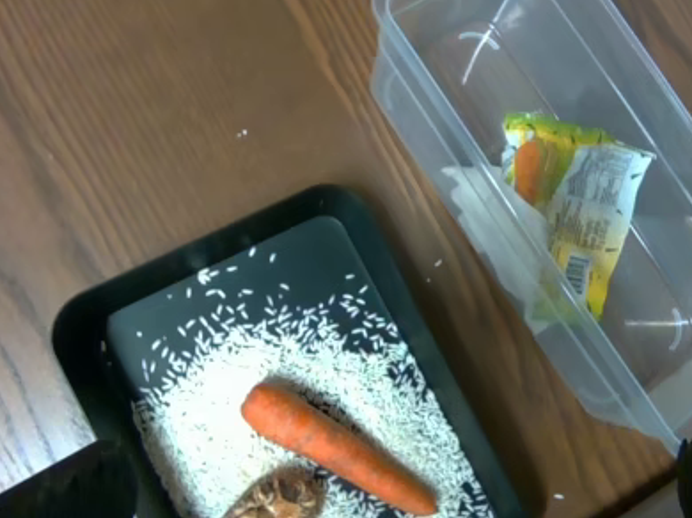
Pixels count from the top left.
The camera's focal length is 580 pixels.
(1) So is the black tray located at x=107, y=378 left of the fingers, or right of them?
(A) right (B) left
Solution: (B)
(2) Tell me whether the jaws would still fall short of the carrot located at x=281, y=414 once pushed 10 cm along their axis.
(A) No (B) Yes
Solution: (B)
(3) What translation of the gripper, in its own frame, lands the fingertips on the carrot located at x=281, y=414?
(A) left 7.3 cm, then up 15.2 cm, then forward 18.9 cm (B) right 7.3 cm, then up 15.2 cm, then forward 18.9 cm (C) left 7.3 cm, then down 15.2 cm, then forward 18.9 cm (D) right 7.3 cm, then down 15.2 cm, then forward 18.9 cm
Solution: (C)
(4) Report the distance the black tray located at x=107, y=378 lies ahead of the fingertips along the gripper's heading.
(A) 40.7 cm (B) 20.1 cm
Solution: (B)
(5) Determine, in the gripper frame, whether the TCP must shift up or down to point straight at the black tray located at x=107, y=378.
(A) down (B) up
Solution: (A)
